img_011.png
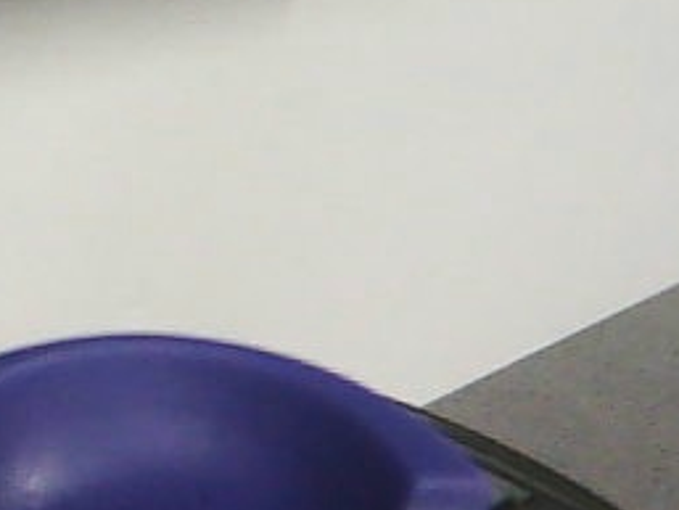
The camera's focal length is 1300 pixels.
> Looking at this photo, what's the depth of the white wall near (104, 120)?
476 millimeters
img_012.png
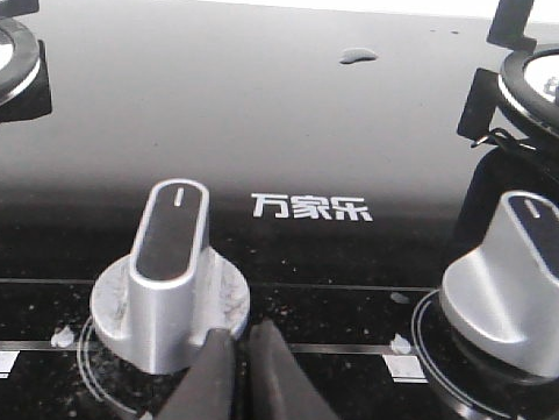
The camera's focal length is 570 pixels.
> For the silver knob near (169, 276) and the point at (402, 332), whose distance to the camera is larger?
the point at (402, 332)
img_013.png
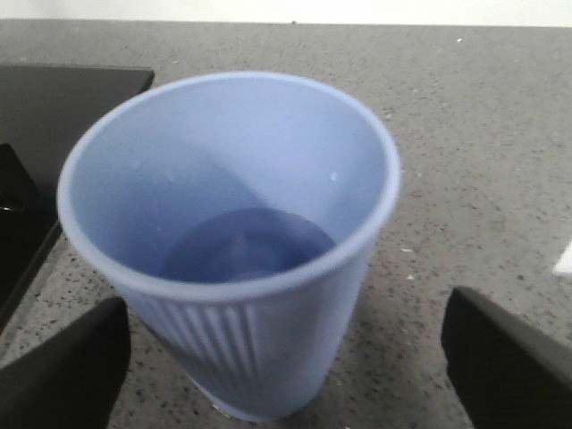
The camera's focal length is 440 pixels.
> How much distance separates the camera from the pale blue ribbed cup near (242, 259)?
166 millimeters
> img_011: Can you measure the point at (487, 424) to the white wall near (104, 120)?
289 millimeters
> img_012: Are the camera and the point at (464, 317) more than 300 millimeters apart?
nope
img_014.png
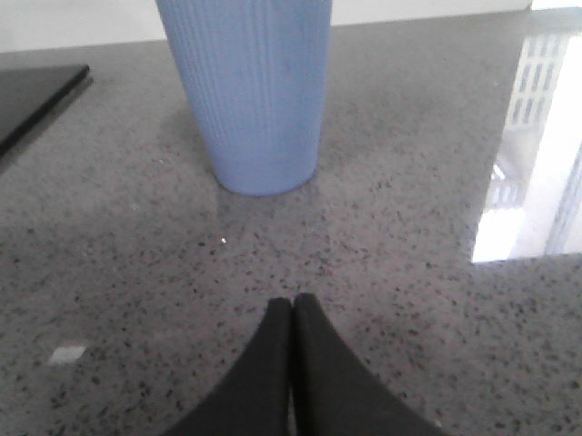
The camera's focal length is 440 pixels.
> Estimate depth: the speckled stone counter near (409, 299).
168 millimeters
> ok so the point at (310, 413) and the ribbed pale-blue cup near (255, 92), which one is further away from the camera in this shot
the ribbed pale-blue cup near (255, 92)
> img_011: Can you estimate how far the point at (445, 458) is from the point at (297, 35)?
420 millimeters
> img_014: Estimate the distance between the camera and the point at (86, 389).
145 millimeters
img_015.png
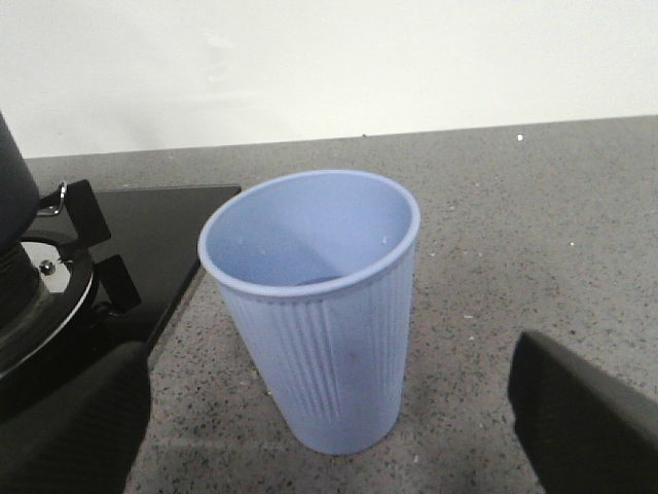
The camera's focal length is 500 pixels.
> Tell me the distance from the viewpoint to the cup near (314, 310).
160 millimeters
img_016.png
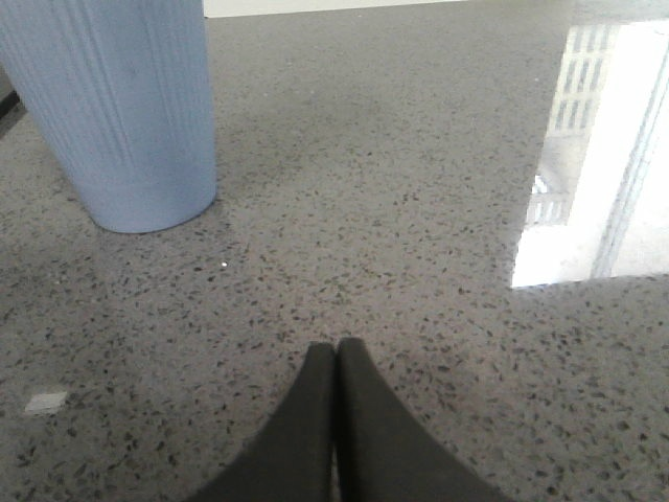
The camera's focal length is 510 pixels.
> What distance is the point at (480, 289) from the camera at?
184 millimeters
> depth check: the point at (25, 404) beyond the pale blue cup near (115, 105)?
nope
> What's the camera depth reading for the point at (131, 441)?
141 millimeters
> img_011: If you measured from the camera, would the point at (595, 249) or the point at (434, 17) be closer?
the point at (434, 17)
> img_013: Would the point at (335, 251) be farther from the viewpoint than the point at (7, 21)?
nope
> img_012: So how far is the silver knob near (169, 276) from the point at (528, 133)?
243 millimeters
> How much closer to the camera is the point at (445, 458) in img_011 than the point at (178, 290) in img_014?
55 millimeters
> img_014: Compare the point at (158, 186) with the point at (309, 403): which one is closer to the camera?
the point at (309, 403)
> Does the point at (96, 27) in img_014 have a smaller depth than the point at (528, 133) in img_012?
nope
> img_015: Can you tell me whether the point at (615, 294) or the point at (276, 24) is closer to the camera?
the point at (615, 294)
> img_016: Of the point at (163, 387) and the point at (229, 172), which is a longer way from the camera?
the point at (229, 172)
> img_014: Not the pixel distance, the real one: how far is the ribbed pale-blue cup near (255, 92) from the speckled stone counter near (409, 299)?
102 millimeters
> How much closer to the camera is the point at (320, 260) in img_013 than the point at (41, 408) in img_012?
62 millimeters
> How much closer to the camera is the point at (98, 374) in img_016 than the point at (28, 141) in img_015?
402 millimeters
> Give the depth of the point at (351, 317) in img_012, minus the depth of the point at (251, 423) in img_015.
-56 millimeters
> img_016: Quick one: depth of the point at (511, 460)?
133 millimeters
